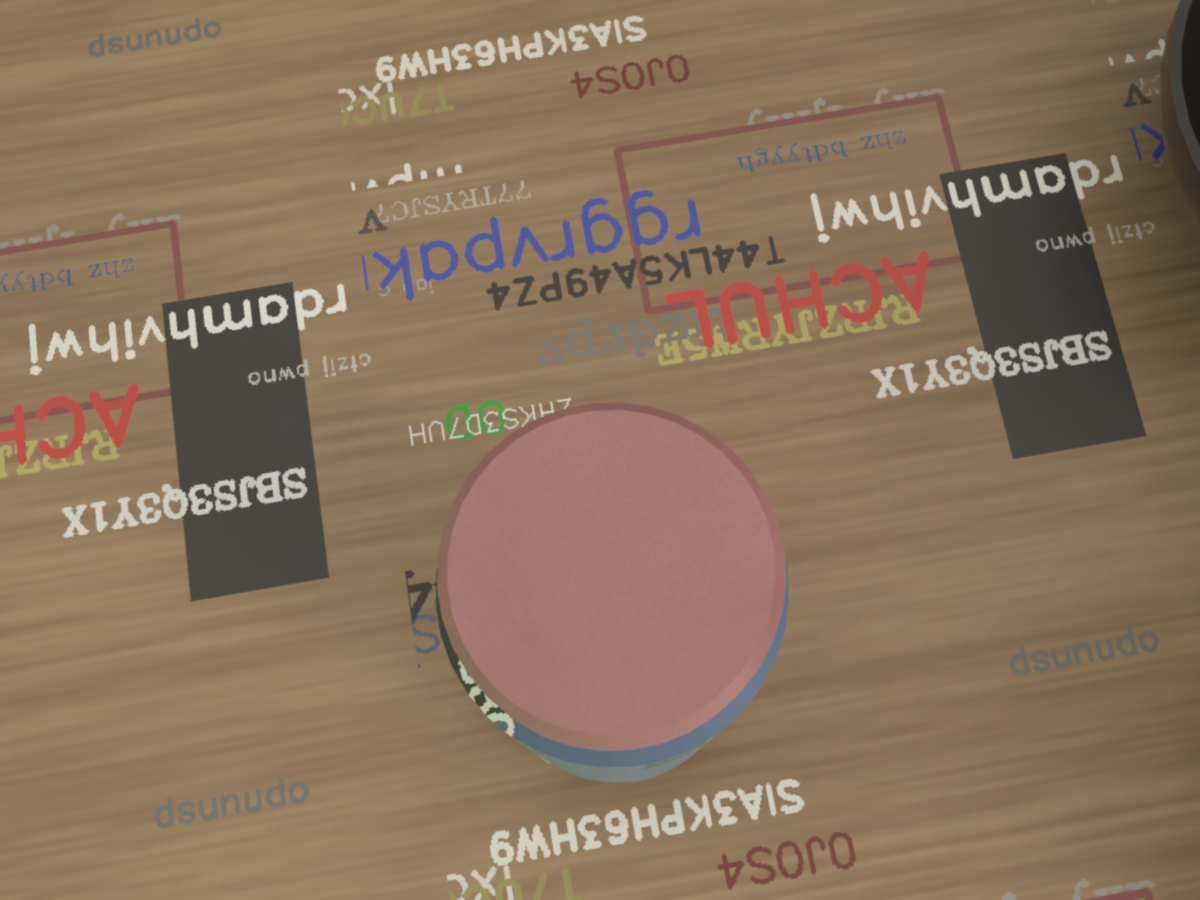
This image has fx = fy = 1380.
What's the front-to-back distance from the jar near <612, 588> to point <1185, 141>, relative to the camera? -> 0.128m.
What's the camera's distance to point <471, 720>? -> 0.379m.
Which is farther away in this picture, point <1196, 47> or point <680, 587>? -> Point <1196, 47>.
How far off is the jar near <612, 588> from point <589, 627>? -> 0.008m.
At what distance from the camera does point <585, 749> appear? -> 0.244m.
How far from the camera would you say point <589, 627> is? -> 0.232m.
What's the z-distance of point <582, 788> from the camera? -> 0.374m.
